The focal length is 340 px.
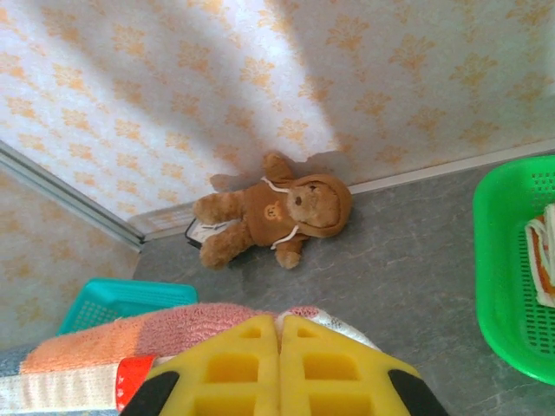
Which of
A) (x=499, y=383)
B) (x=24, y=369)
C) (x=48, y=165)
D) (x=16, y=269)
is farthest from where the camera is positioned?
(x=48, y=165)

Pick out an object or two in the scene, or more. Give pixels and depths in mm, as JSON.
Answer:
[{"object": "brown teddy bear", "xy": [277, 212], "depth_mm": 624}]

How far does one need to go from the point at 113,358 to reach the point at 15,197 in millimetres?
792

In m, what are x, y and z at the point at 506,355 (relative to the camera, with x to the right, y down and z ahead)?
(0.224, 0.149, 0.332)

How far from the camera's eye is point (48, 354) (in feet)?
0.413

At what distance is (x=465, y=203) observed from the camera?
0.541 metres

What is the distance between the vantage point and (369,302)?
0.526 m

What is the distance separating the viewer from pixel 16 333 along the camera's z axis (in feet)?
2.198

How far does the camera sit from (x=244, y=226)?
655 mm

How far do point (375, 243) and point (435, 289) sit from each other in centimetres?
12.4

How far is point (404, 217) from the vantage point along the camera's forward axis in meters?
0.579

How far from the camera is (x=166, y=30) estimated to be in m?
0.473

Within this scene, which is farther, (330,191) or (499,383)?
(330,191)

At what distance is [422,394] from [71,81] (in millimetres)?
667

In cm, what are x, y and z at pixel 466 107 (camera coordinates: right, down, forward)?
(29.0, -15.3, 52.4)

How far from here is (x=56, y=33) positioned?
0.491m

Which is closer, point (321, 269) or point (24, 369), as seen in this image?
point (24, 369)

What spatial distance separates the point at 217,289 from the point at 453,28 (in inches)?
23.33
